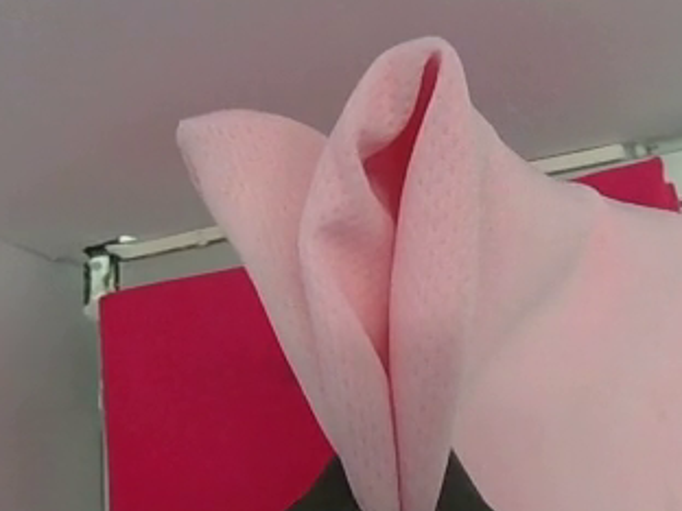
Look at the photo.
depth of the spot at pixel (154, 319)
In centimeters, please.
Answer: The distance from the camera to the spot at pixel (154, 319) is 35.6 centimeters.
Give me the depth of the spot at pixel (1, 284). In centimeters, please.
Answer: From where the picture was taken, the spot at pixel (1, 284) is about 38.1 centimeters away.
Find the depth of the spot at pixel (348, 263). In centimeters, please.
Answer: The spot at pixel (348, 263) is at a depth of 11.8 centimeters.
Depth estimate for the spot at pixel (350, 359), please. In centimeters, please.
Answer: Along the camera's viewing axis, the spot at pixel (350, 359) is 11.1 centimeters out.
